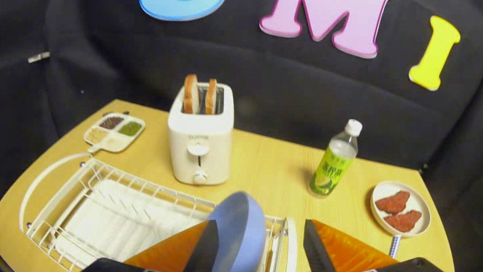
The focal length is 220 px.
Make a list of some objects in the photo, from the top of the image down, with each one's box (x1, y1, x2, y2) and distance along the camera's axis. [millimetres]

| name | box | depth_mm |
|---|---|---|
| bread slice | [183, 74, 199, 114] | 397 |
| white toaster | [167, 82, 235, 184] | 363 |
| white divided spice tray | [84, 113, 145, 153] | 498 |
| white plate | [84, 113, 145, 154] | 468 |
| green labeled plastic bottle | [308, 119, 362, 197] | 391 |
| white plate | [371, 181, 431, 237] | 505 |
| red meat piece | [376, 191, 410, 215] | 452 |
| red meat piece | [384, 210, 422, 233] | 400 |

